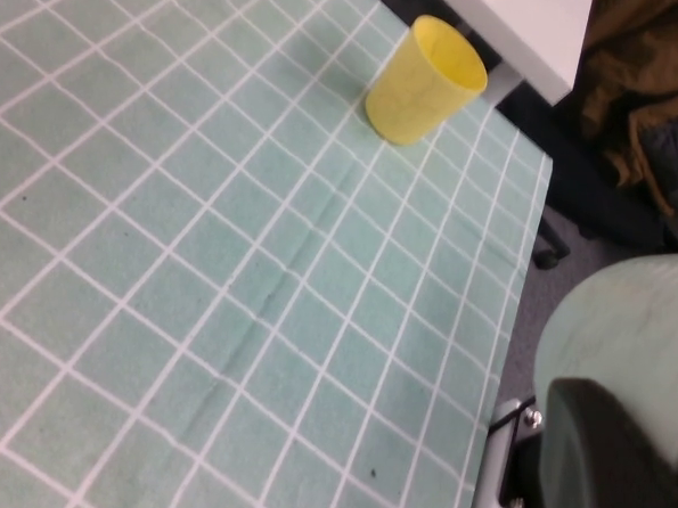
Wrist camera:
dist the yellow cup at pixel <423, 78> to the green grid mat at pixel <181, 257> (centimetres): 24.3
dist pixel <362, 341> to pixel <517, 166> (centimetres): 33.3
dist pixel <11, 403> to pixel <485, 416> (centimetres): 31.0
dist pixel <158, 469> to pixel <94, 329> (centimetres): 7.7
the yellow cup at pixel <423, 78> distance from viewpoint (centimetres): 53.2
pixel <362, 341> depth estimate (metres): 0.456
